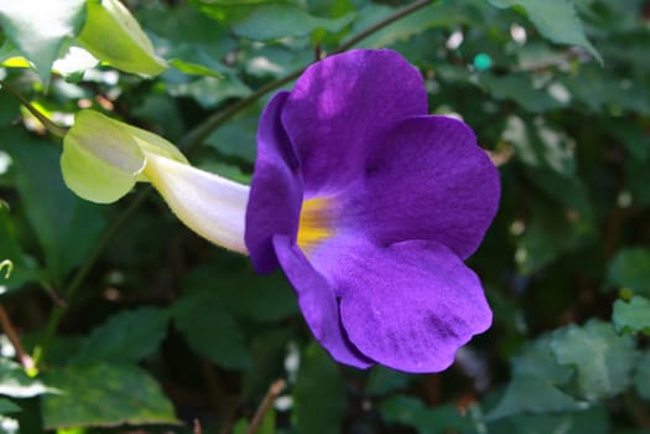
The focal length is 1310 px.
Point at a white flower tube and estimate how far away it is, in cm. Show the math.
Location: (157, 163)
Edge pixels: (66, 135), (244, 220)
Size in pixels = √((244 − 66)² + (220 − 135)²) = 197 px
True size ≈ 2.9 cm
Depth = focal length × true size / size in pixels = 1310 × 2.9 / 197 = 19.3 cm
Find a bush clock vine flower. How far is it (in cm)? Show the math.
Location: (333, 206)
Edge pixels: (81, 113), (467, 254)
Size in pixels = √((467 − 81)² + (254 − 113)²) = 411 px
True size ≈ 6.0 cm
Depth = focal length × true size / size in pixels = 1310 × 6.0 / 411 = 19.1 cm
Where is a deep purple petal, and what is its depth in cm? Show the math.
Location: (405, 300)
Edge pixels: (313, 257), (479, 332)
Size in pixels = √((479 − 313)² + (332 − 257)²) = 182 px
True size ≈ 2.6 cm
Depth = focal length × true size / size in pixels = 1310 × 2.6 / 182 = 18.7 cm
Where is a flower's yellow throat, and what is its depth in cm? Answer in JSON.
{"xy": [313, 223], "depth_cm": 20.2}
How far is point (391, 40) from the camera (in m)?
0.249
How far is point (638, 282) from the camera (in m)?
0.302
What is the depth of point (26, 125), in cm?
26.5
